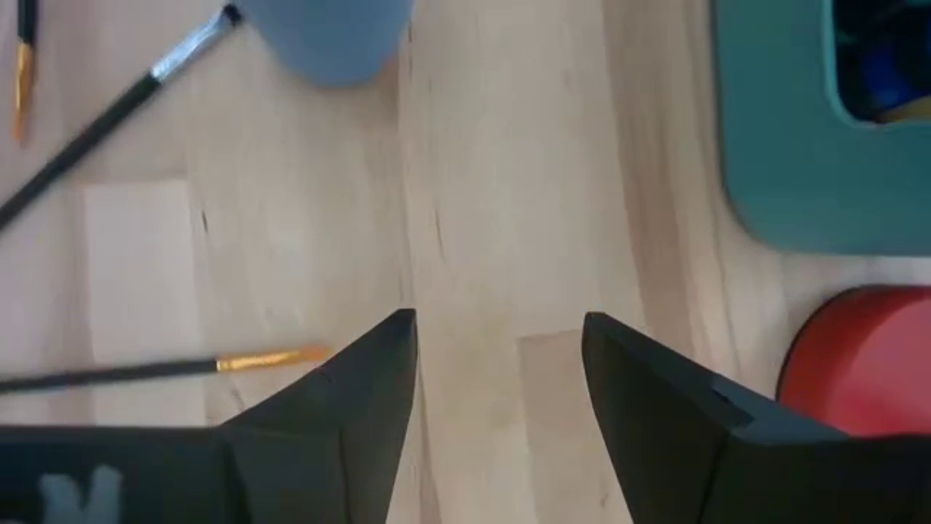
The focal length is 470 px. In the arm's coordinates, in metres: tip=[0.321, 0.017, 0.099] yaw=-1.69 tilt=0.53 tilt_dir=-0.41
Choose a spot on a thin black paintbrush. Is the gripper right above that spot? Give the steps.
Thin black paintbrush: at (224, 21)
Where the gripper would land: (445, 339)
Offset right in the image: about -0.103 m
Offset up in the image: about 0.139 m
Image right, in the arm's axes = (cos(yaw), sin(yaw)) = (cos(-1.69), sin(-1.69)) = (-0.119, -0.993)
Image up, in the arm's axes = (-sin(yaw), cos(yaw)) = (0.993, -0.119)
Move = offset right * image right + offset up * image up = -0.103 * (-0.119, -0.993) + 0.139 * (0.993, -0.119) = (0.150, 0.086) m
Target = tip + move = (0.321, 0.017) + (0.150, 0.086) = (0.471, 0.103) m
Length of the move = sqrt(0.150^2 + 0.086^2) = 0.173 m
Lined up (within 0.02 m)? 0.173 >= 0.02, so no
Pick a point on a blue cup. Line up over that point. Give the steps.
Blue cup: at (335, 37)
Where the gripper would land: (445, 339)
Offset right in the image: about -0.049 m
Offset up in the image: about 0.104 m
Image right, in the arm's axes = (cos(yaw), sin(yaw)) = (cos(-1.69), sin(-1.69)) = (-0.119, -0.993)
Image up, in the arm's axes = (-sin(yaw), cos(yaw)) = (0.993, -0.119)
Move = offset right * image right + offset up * image up = -0.049 * (-0.119, -0.993) + 0.104 * (0.993, -0.119) = (0.109, 0.036) m
Target = tip + move = (0.321, 0.017) + (0.109, 0.036) = (0.430, 0.053) m
Length of the move = sqrt(0.109^2 + 0.036^2) = 0.115 m
Lined up before moving (within 0.02 m)? 0.115 >= 0.02, so no
